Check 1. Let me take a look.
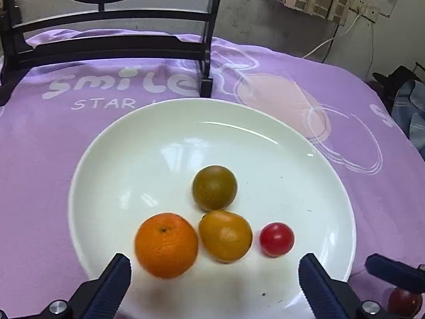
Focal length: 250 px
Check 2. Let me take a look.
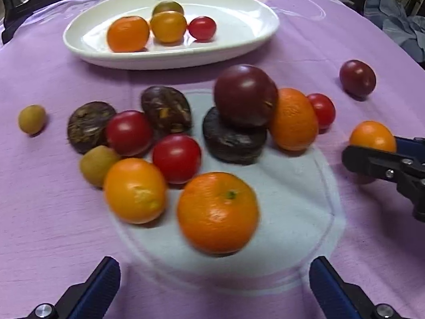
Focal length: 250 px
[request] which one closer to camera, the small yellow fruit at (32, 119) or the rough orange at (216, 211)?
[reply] The rough orange
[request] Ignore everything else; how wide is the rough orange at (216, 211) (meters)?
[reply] 0.041 m
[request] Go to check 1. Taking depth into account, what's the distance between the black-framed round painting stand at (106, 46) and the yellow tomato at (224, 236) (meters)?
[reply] 0.351 m
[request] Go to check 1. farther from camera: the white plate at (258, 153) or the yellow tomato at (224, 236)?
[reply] The white plate
